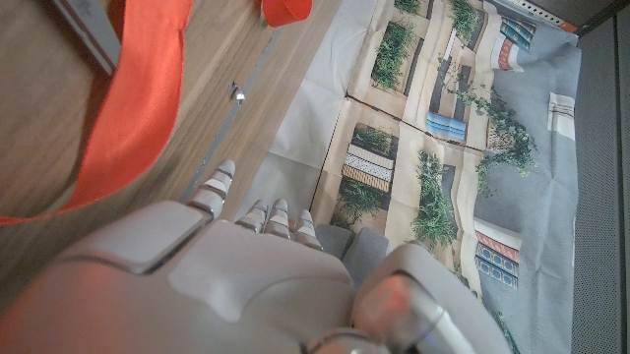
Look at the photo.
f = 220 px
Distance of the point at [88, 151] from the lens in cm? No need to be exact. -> That's 11 cm.
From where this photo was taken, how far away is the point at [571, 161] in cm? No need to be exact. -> 65 cm.
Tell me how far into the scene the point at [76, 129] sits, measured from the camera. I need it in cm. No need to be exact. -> Roughly 11 cm.
